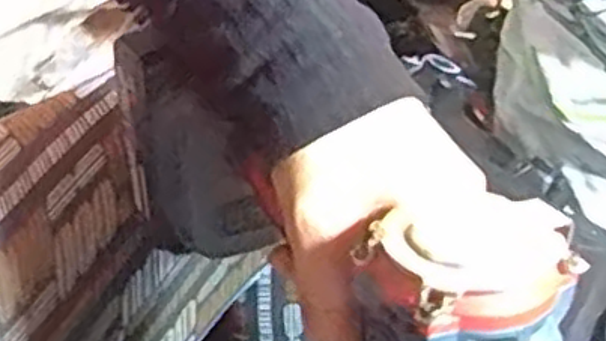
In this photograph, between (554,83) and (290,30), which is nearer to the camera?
(290,30)

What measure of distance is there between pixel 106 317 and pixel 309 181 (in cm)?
24.5

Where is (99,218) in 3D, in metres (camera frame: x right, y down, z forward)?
(-0.117, 0.028, 0.504)

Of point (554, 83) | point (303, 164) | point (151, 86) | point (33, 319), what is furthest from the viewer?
point (554, 83)

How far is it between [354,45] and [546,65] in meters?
0.623

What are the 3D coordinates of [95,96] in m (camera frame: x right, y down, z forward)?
(-0.129, -0.046, 0.544)

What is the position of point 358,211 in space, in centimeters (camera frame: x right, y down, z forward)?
(1.8, 1.4, 29.8)

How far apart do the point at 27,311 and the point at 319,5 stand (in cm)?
25.5

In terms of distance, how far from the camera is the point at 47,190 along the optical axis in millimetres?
501

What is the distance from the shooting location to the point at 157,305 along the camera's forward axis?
1.708 feet

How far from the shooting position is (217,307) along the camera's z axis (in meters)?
0.573

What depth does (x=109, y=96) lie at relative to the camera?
544mm

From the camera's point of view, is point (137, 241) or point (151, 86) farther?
point (137, 241)

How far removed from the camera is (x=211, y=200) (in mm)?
388

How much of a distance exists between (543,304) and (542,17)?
67.0 centimetres

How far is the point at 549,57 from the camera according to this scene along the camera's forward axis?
2.918ft

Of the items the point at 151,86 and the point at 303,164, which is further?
the point at 151,86

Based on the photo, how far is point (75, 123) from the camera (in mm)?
528

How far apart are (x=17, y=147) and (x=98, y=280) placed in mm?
93

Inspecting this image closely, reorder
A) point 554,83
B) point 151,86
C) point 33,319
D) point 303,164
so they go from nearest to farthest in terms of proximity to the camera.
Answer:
point 303,164, point 151,86, point 33,319, point 554,83

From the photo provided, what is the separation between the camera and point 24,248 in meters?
0.478

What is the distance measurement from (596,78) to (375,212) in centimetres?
62.2

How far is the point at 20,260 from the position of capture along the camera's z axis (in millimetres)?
475
